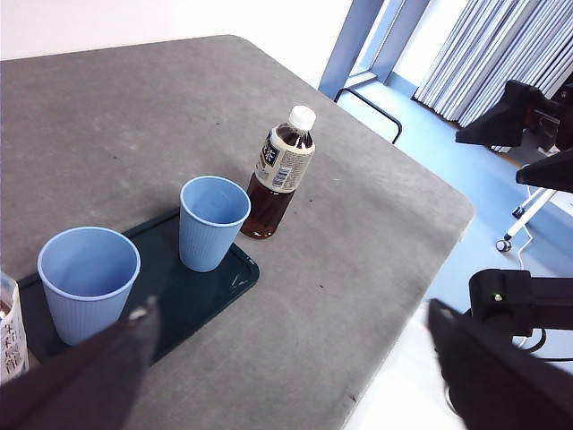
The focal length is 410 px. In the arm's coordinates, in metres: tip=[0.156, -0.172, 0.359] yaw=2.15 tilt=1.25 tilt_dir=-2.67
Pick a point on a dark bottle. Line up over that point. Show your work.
Dark bottle: at (278, 176)
Going straight down, the gripper lands: below the picture
Error right in the picture ≈ 0.040 m
Error up in the picture ≈ 0.380 m
Picture right, in the arm's axes = (cos(yaw), sin(yaw)) = (cos(2.15), sin(2.15)) = (-0.547, 0.837)
Picture up, in the arm's axes = (-sin(yaw), cos(yaw)) = (-0.837, -0.547)
Move = error right × picture right + error up × picture up = 0.040 × (-0.547, 0.837) + 0.380 × (-0.837, -0.547) = (-0.340, -0.174) m
New position = tip + move = (0.156, -0.172) + (-0.340, -0.174) = (-0.184, -0.346) m
Distance to move = √((-0.340)² + (-0.174)²) = 0.382 m
Lined up before moving (within 0.02 m)? 0.382 ≥ 0.02, so no
